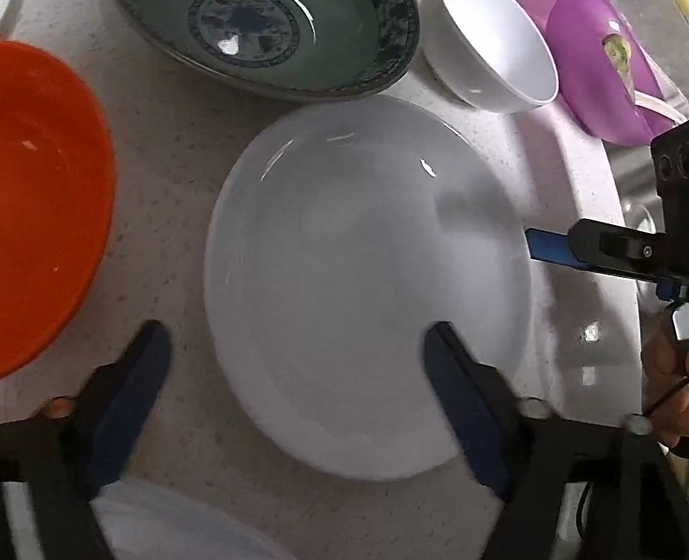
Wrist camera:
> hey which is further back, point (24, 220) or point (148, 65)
point (148, 65)
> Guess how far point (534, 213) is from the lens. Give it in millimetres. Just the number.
297
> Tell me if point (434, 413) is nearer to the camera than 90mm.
no
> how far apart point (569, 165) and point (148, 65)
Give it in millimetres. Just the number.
380
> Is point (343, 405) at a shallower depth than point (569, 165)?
yes
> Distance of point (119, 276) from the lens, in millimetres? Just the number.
151
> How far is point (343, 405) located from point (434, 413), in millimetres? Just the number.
51
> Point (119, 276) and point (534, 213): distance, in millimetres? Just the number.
296
